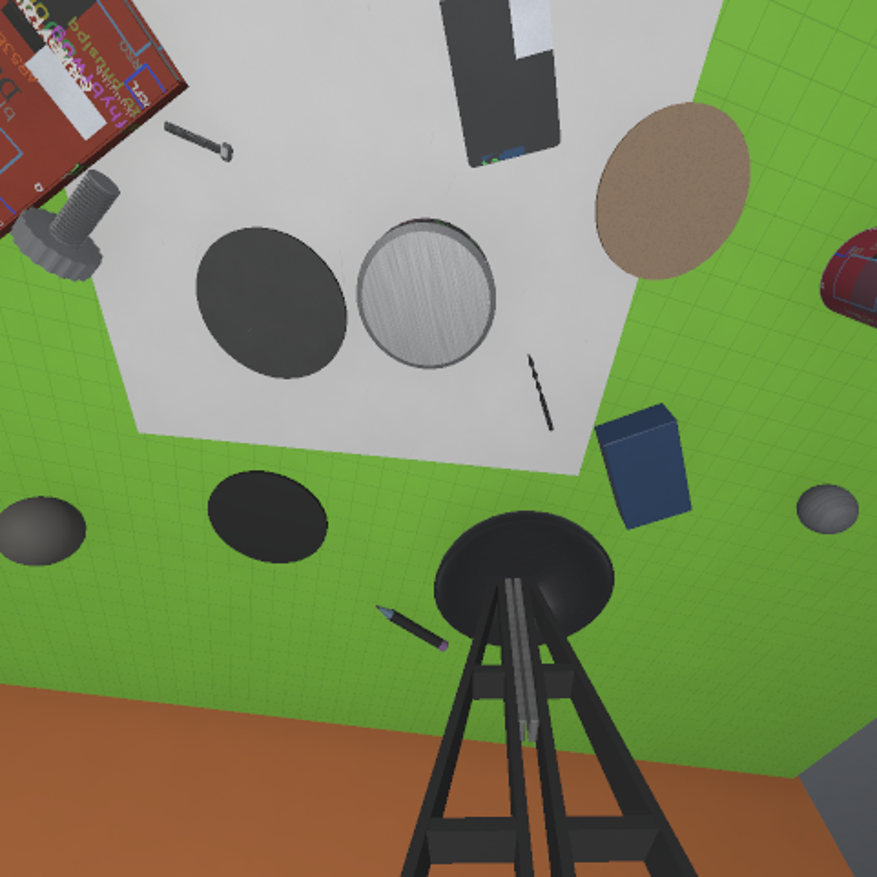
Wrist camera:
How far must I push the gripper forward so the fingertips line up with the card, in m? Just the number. 0.24
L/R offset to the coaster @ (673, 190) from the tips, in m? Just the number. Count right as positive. 0.11
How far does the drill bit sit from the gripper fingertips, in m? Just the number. 0.26
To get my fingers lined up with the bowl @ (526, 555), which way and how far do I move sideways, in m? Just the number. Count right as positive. 0.04
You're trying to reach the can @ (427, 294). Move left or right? left
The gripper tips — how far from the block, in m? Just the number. 0.27
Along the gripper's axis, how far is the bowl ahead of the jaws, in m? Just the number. 0.25
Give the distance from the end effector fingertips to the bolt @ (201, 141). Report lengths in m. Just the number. 0.30
